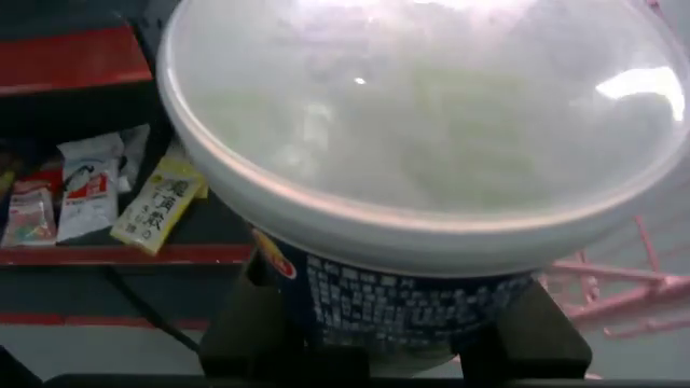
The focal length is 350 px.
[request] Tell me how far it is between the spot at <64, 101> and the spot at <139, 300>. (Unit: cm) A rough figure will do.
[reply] 60 centimetres
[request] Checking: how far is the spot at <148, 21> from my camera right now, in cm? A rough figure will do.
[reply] 28 centimetres
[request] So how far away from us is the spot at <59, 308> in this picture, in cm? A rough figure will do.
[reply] 111 centimetres
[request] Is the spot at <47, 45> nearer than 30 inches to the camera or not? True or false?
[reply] true
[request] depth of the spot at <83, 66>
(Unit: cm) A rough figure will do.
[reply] 29 centimetres
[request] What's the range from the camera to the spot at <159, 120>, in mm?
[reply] 808 millimetres
